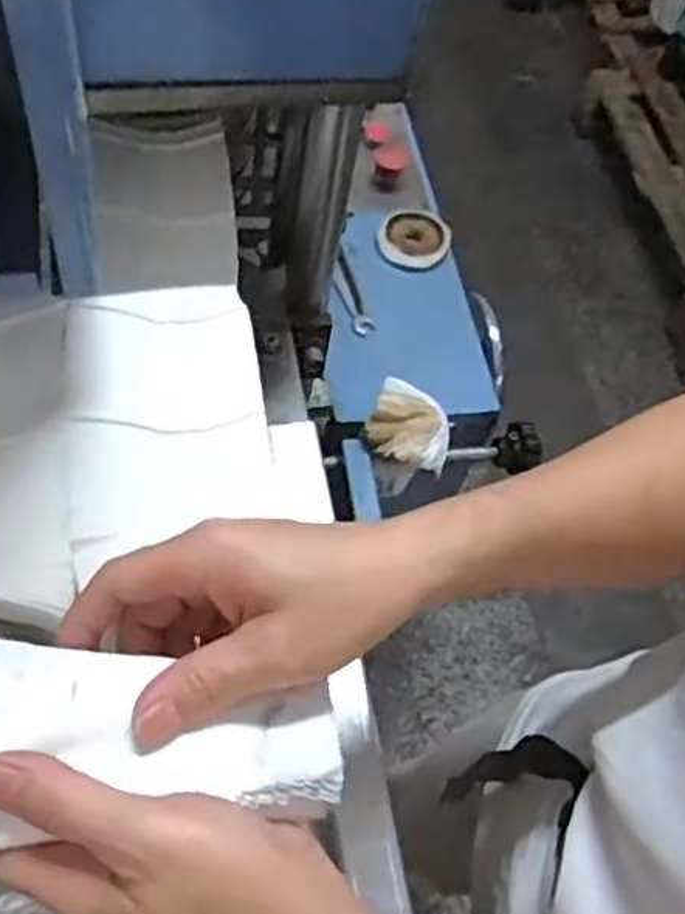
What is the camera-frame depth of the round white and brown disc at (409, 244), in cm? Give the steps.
Edges: (376, 241), (451, 241)
True size parallel to the image plane ~ 8.0 cm
Size in the image = 451 - 376 = 75 px
Focal length ~ 860 px
Distance from the camera = focal length * true size / size in the image = 860 * 8.0 / 75 = 91.7 cm
